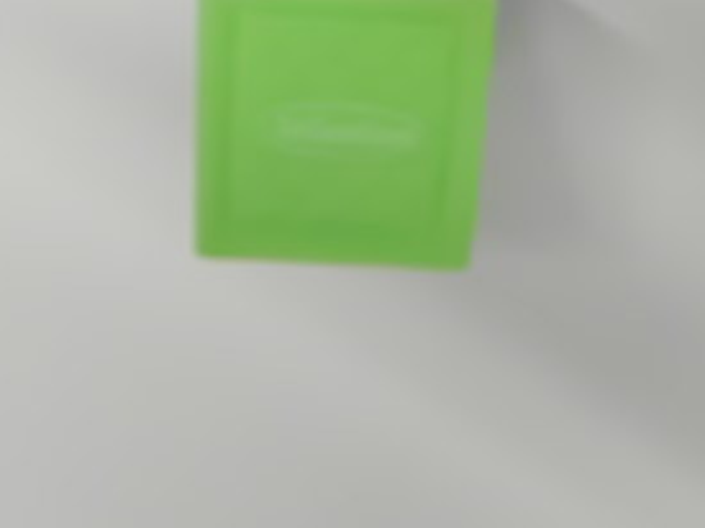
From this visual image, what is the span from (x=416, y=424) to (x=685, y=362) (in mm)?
78

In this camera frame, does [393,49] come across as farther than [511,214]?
No

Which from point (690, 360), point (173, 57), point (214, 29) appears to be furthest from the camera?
point (690, 360)

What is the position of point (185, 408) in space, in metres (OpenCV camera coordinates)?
(-0.048, 0.041, 0.378)

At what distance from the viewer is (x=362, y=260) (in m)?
0.25

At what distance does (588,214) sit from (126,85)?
130mm

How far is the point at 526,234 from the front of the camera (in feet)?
1.17

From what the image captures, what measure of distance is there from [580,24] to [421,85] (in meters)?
0.12

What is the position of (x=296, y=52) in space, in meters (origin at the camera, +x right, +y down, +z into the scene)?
(-0.010, -0.038, 0.233)

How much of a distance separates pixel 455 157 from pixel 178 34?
12.6 cm

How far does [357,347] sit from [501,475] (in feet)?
0.19

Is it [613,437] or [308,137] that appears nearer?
[308,137]

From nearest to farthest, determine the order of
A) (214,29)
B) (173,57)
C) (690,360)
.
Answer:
(214,29) < (173,57) < (690,360)

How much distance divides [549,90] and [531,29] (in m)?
0.02

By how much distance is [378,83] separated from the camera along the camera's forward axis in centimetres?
23.5

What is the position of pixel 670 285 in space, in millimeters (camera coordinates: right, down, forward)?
(88, 6, 361)

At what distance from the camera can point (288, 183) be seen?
0.24 meters

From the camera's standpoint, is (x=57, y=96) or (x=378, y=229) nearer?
(x=378, y=229)

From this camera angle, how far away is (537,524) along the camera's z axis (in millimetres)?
389

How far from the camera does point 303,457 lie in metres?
0.38

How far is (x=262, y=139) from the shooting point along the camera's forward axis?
238 mm

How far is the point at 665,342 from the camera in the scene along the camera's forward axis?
0.37 meters

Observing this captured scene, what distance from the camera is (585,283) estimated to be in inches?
14.23
